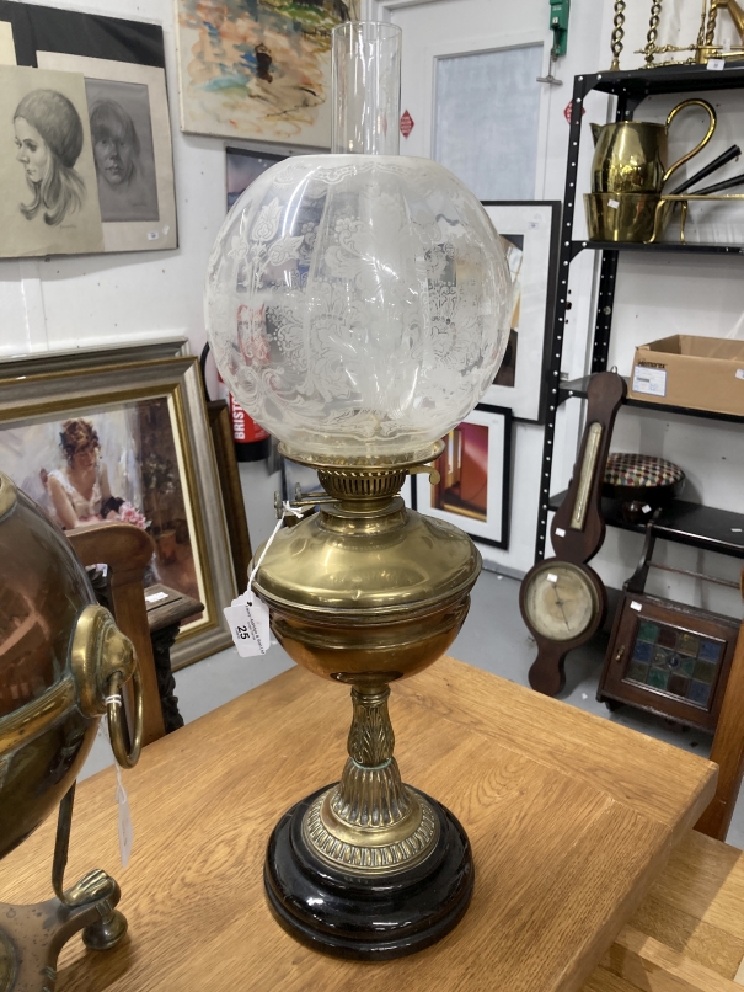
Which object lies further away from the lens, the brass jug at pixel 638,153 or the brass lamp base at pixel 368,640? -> In terms of distance to the camera, between the brass jug at pixel 638,153 and the brass lamp base at pixel 368,640 the larger belongs to the brass jug.
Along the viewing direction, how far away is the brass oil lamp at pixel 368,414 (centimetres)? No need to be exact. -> From the viewpoint of this photo, the brass oil lamp at pixel 368,414 is 81 centimetres away.
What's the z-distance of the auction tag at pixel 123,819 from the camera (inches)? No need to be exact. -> The camera sees the auction tag at pixel 123,819 at a depth of 31 inches.
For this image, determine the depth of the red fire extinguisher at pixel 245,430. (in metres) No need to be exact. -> Along the camera's viewing axis, the red fire extinguisher at pixel 245,430 is 2.36 metres out.
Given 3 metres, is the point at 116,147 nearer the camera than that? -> yes
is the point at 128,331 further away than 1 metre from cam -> yes
